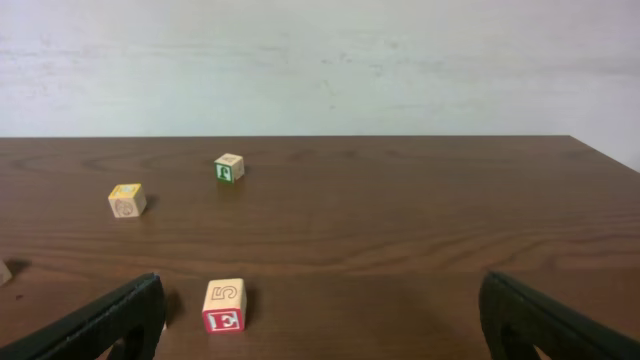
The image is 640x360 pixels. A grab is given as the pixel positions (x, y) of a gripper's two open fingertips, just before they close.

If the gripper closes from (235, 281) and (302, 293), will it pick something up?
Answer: No

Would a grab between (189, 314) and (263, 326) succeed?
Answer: Yes

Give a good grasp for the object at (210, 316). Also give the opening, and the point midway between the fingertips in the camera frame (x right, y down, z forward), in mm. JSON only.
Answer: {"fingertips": [[197, 313], [259, 312]], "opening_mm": 52, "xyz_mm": [-76, 115, 276]}

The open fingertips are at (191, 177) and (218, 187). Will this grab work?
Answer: No

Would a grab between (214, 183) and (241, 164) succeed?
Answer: Yes

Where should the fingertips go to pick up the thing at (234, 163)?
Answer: [[207, 170], [258, 172]]

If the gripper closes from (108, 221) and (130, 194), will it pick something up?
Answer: Yes

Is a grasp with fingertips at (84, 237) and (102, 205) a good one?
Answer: No

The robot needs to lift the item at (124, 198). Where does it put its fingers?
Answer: [[109, 207], [151, 206]]

